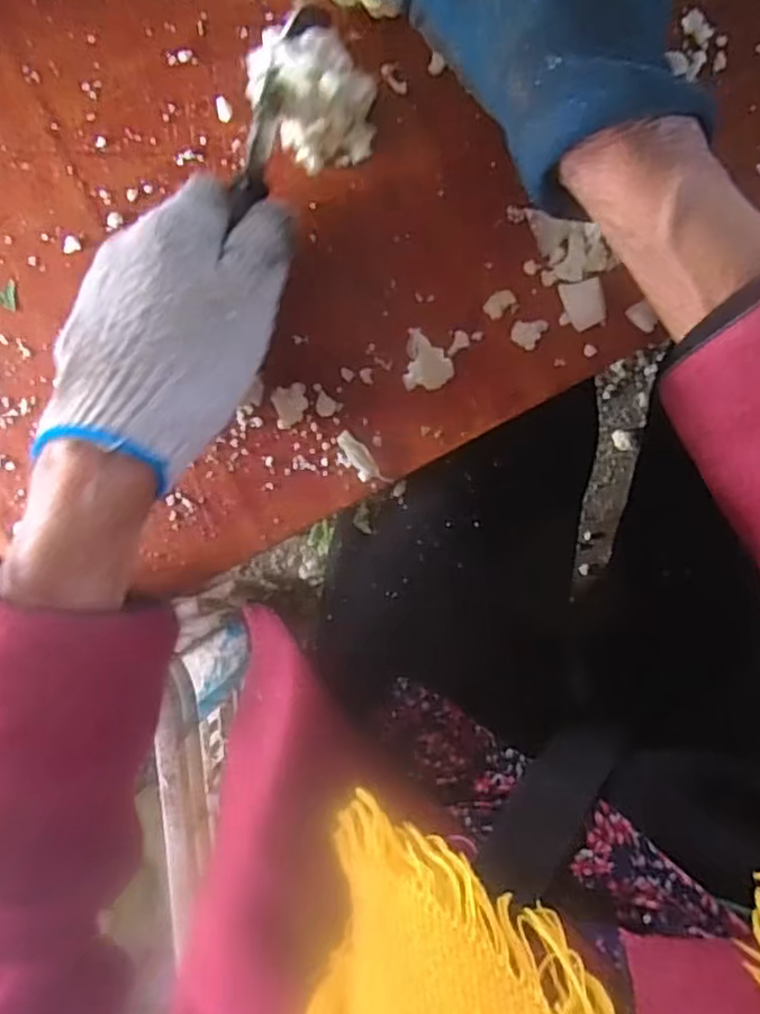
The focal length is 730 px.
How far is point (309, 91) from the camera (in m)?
0.29
